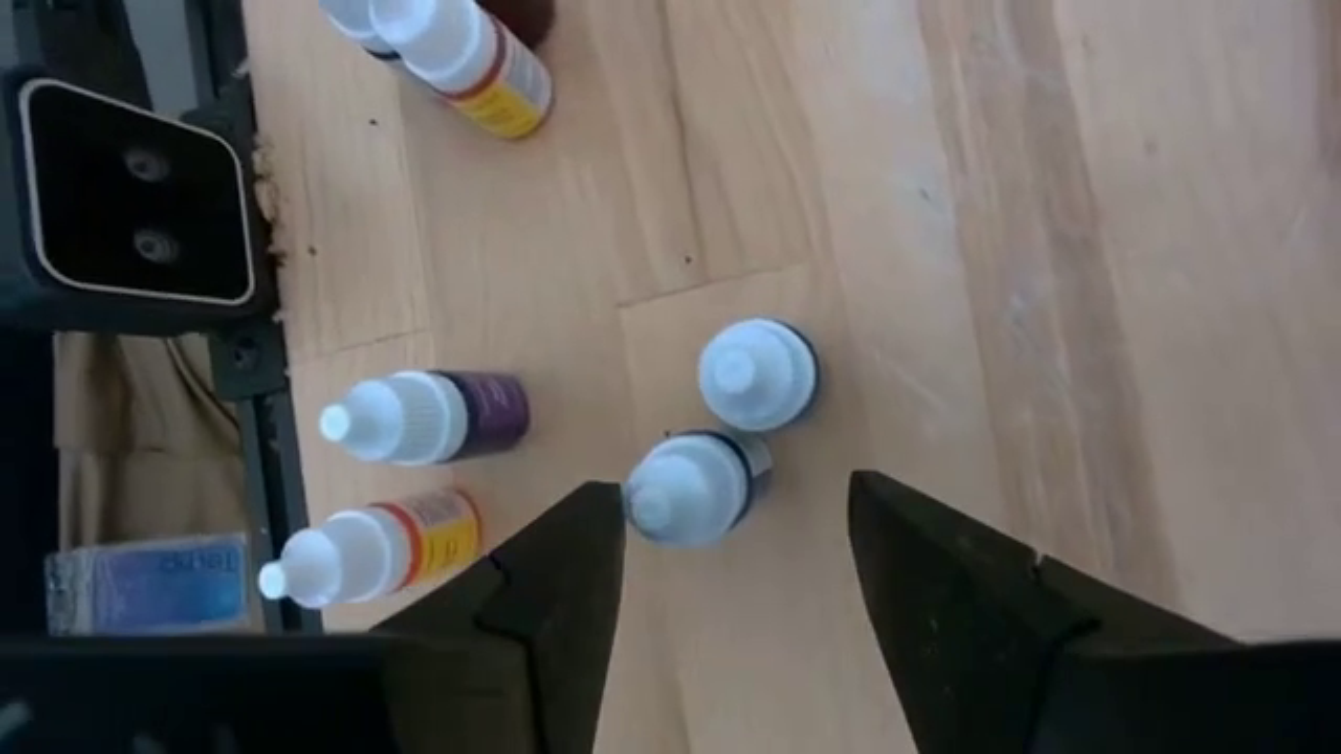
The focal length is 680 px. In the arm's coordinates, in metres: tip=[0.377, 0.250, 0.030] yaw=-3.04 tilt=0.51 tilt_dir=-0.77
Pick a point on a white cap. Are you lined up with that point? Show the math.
White cap: at (757, 363)
Spot straight below the gripper: (740, 495)
Gap right in the image ≈ 0.006 m
Gap up in the image ≈ 0.020 m
Image right, in the arm's axes = (cos(yaw), sin(yaw)) = (cos(-3.04), sin(-3.04)) = (-0.995, -0.101)
Image up, in the arm's axes = (-sin(yaw), cos(yaw)) = (0.101, -0.995)
Move = gap right · image right + gap up · image up = 0.006 · (-0.995, -0.101) + 0.020 · (0.101, -0.995) = (-0.004, -0.021) m
Target = tip + move = (0.377, 0.250) + (-0.004, -0.021) = (0.373, 0.229) m
Length of the move = √((-0.004)² + (-0.021)²) = 0.021 m
Lined up (within 0.02 m)? 0.021 ≥ 0.02, so no
